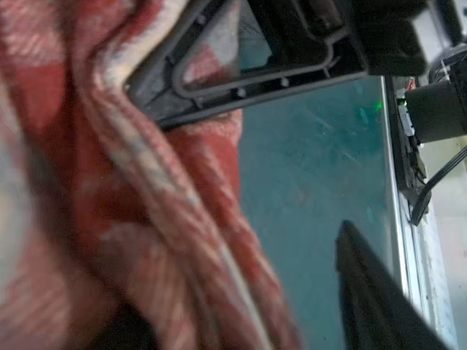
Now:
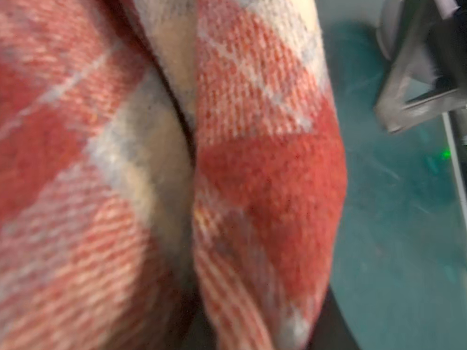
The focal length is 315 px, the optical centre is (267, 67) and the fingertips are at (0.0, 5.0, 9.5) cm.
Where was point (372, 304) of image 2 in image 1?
[292, 243]
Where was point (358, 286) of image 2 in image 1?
[278, 227]
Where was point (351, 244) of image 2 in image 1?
[276, 189]
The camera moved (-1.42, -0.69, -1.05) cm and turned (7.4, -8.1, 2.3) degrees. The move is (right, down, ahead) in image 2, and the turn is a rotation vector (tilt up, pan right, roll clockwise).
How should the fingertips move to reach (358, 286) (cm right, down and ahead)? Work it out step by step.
In image 1: (278, 227)
Lens distortion: small
With the camera's turn undone = (278, 227) rotated by (-7.4, 8.1, -2.3) degrees = (334, 284)
Parallax in x = 334 − 358 = -24 px
Pixels from centre = 334 − 267 = 67 px
Depth = (focal length × move right − pixels from centre × move ahead) / parallax = (315 × (-1.42) − 67 × (-1.05)) / (-24) = (-447.3 − (-70.35)) / (-24) = -376.95 / (-24) = 15.7 cm
Right of the camera ≈ 4.6 cm
Down from the camera ≈ 10.2 cm
Offset = (right, down, depth) − fingertips = (4.6, 10.2, 15.7) − (0.0, 5.0, 9.5) = (4.6, 5.2, 6.2) cm
Between the fingers? no
